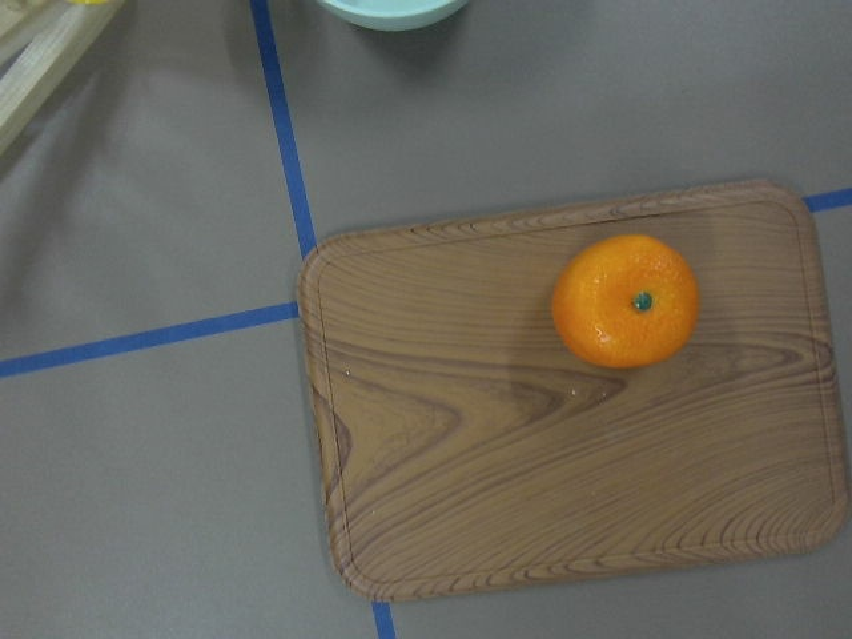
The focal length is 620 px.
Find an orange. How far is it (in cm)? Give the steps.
Position in the image: (626, 296)
Edges: (553, 301), (698, 301)
Size in the image = 698 - 553 = 145 px
Physical size ≈ 7.2 cm
Distance from the camera = focal length · physical size / size in the image = 620 · 7.2 / 145 = 30.8 cm
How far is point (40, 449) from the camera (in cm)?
37.5
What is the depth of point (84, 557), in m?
0.372
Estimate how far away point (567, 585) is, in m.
0.365
